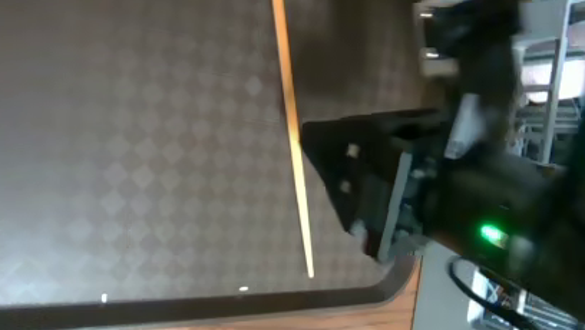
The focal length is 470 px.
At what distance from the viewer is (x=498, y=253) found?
0.207 metres

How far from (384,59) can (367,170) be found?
0.630ft

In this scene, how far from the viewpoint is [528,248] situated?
0.195 metres

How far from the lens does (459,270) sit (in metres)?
0.416

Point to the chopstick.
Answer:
(291, 121)

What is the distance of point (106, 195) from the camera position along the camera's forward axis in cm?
28.5

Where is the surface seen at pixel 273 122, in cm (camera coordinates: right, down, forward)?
(-1.4, -3.1, 34.7)

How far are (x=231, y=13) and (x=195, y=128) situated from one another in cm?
8.2

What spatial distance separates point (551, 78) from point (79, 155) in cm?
35.6

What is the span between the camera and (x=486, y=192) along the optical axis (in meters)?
0.208

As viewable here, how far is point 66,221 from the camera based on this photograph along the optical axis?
0.273 metres

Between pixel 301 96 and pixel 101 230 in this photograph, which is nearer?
pixel 101 230

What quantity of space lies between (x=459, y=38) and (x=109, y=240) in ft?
0.751

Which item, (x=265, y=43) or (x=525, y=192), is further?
(x=265, y=43)

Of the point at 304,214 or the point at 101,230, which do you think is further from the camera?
the point at 304,214

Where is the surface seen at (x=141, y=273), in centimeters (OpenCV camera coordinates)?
(-10.0, 7.1, 30.1)

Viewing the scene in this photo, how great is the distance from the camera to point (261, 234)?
0.350m

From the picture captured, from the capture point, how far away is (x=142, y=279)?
30.2cm
